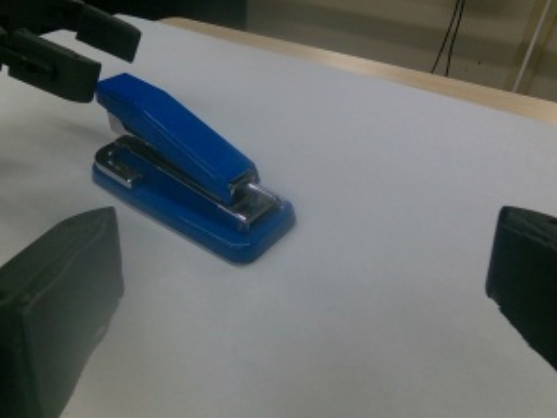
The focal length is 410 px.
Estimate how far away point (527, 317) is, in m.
0.076
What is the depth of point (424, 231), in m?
0.221
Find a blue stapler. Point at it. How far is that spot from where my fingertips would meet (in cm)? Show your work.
Where the fingertips would meet: pixel (299, 220), depth ≈ 11.2 cm
Blue stapler: pixel (169, 167), depth ≈ 23.0 cm
Forward = object depth - fingertip depth = 23.0 - 11.2 = 11.8 cm
Right of the fingertips ≈ -6.4 cm
Down from the fingertips ≈ -2.3 cm
Total distance = sqrt(forward^2 + right^2 + down^2) = sqrt(11.8^2 + (-6.4)^2 + (-2.3)^2) = 13.6 cm
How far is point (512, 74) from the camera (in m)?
1.277
